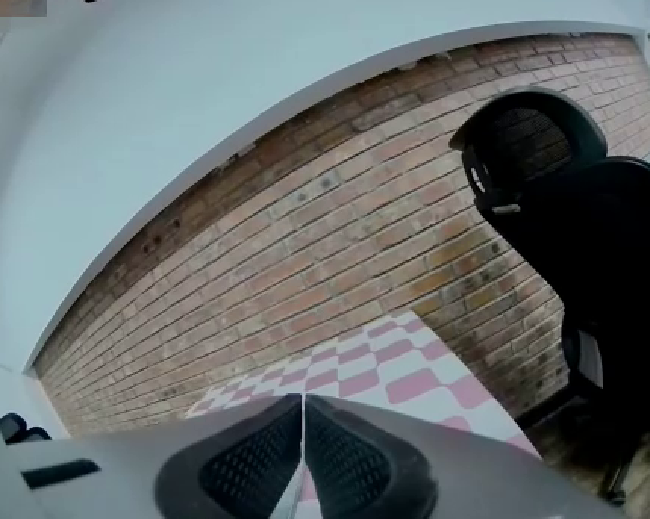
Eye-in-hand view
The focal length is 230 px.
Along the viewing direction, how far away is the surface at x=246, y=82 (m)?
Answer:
0.562 m.
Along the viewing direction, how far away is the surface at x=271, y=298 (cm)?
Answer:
72.1 cm.
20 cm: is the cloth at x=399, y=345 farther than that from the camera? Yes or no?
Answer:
Yes.
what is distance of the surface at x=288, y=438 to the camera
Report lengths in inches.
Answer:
3.2 in.
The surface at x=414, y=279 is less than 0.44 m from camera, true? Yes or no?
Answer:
No.
